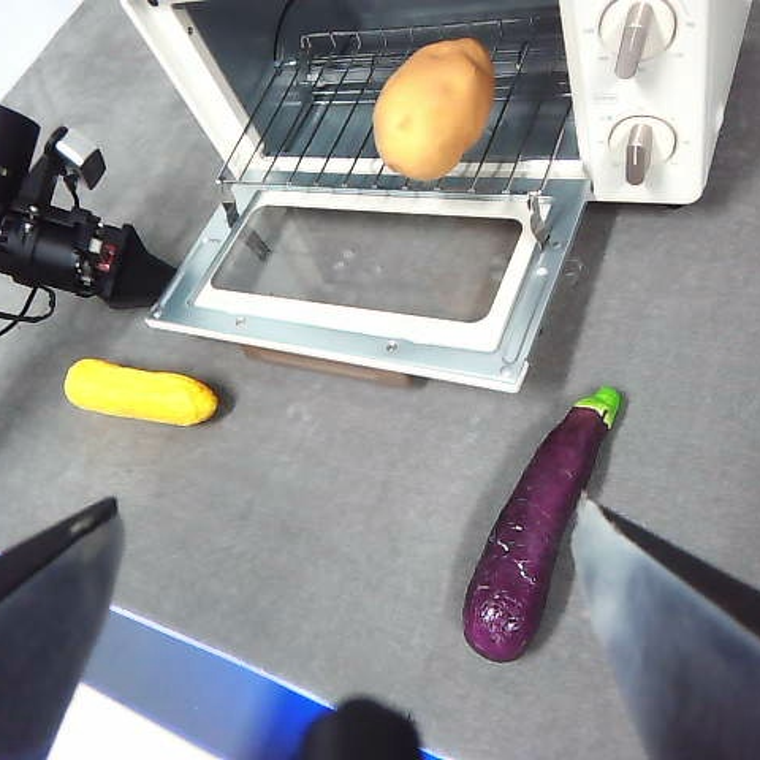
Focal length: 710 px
Input: I need the distance from the fingertips to the yellow corn cob. Report lengths in centimeters. Return JSON.
Output: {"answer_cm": 44}
Input: Distance from the jaw tips to the purple eggplant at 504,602 along the approach axis in centimeters? Return JSON.
Output: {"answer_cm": 17}
Input: Please give the horizontal and the vertical move that line up the jaws with the purple eggplant. Report lengths in centimeters. Return JSON. Count right and up as positive.
Output: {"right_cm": 8, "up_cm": -16}
Input: How long is a straight line from the fingertips to the potato at 434,106 in centimeters? Return JSON.
Output: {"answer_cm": 35}
